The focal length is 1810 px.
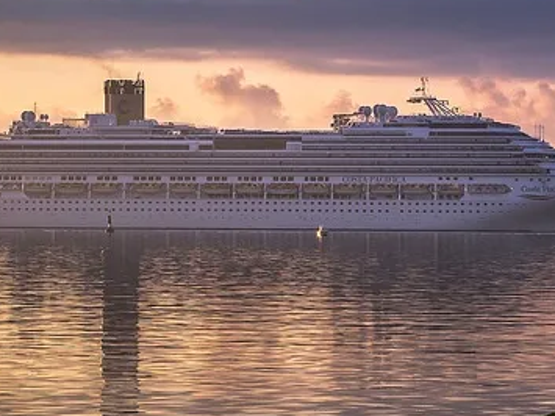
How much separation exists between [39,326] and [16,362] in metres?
8.51

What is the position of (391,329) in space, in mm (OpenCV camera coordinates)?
(2330, 2474, 36852)

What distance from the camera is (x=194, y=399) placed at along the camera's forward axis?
2342 cm

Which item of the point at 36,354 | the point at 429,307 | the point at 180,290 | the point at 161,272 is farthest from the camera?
the point at 161,272

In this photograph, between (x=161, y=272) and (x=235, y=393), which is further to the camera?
(x=161, y=272)

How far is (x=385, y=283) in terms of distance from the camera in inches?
2278

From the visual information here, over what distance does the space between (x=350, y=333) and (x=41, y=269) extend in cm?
3620

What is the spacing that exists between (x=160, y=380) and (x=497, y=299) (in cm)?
2418

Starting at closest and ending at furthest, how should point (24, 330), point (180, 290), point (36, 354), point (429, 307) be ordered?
point (36, 354) → point (24, 330) → point (429, 307) → point (180, 290)

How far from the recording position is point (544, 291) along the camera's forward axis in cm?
5360

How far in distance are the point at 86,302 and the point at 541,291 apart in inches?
570

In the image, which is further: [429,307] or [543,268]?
[543,268]

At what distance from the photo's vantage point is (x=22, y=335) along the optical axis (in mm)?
34770

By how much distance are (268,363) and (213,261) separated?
167 ft

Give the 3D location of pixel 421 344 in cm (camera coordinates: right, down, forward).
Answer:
(261, 248, 3271)

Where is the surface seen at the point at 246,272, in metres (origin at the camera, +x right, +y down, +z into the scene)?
(-1.15, 2.39, 66.68)

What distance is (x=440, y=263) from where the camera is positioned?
7866 centimetres

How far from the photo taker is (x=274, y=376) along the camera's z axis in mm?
26565

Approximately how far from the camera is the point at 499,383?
25652 millimetres

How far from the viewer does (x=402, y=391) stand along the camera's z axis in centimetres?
2454

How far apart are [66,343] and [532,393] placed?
1118cm

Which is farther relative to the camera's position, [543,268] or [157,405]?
[543,268]

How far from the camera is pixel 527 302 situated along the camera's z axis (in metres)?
47.4
